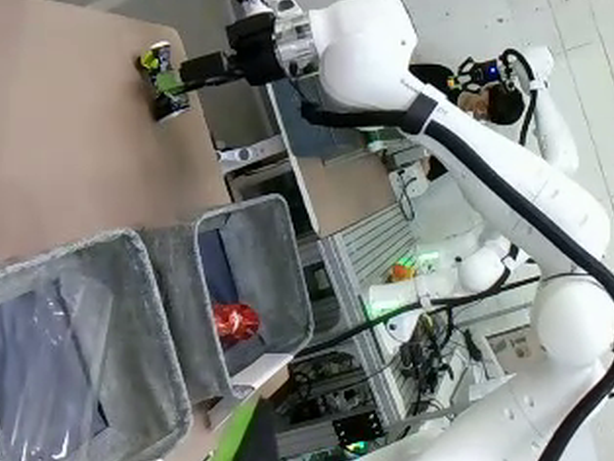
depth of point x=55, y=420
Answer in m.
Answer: approx. 0.64m
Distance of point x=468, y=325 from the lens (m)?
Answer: approx. 2.71m
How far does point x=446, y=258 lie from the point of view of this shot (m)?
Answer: approx. 2.18m
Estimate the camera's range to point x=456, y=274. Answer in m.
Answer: approx. 2.00m
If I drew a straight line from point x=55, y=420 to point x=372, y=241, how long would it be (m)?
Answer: approx. 1.64m
